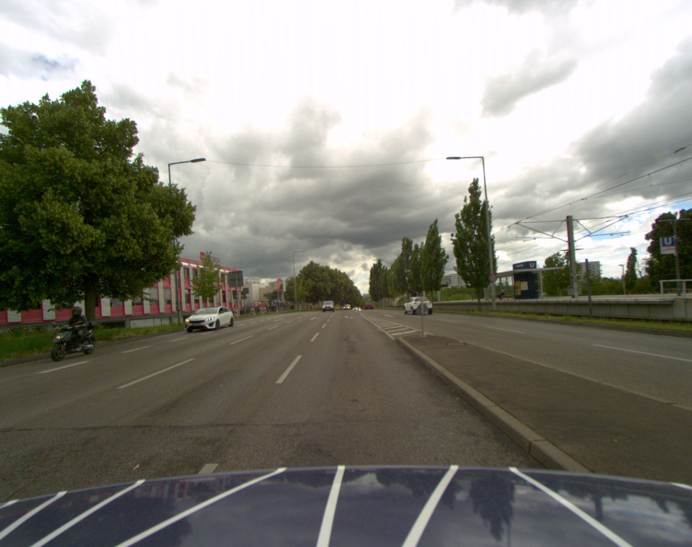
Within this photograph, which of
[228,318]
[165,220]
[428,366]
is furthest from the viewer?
[228,318]

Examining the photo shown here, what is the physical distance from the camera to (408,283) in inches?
1845

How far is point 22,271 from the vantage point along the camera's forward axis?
1333 centimetres

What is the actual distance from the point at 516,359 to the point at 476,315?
16.0 m

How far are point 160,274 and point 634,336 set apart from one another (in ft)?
72.6

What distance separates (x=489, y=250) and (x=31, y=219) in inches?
1024

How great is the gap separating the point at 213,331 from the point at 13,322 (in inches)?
825

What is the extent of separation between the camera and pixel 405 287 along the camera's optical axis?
47.3 m

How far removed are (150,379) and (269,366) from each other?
2.65 m

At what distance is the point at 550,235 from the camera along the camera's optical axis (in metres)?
26.2

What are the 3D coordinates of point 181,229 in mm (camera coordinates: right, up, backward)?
(-9023, 2359, -18515)

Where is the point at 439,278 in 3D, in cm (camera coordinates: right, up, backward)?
(1015, -66, -3629)

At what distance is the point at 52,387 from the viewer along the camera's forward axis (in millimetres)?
6903

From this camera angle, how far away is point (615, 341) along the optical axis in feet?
34.3

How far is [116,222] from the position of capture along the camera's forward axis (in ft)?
48.3

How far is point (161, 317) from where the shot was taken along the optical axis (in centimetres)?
3855

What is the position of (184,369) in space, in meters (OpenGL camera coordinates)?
(-4.06, -2.44, -8.20)

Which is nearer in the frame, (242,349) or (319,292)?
(242,349)

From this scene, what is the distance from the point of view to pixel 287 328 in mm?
19624

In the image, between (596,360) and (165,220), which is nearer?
(596,360)

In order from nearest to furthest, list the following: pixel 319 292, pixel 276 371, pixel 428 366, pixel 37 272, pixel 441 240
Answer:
pixel 428 366 < pixel 276 371 < pixel 37 272 < pixel 441 240 < pixel 319 292

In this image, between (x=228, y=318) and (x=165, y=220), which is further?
(x=228, y=318)

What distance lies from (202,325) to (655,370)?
729 inches
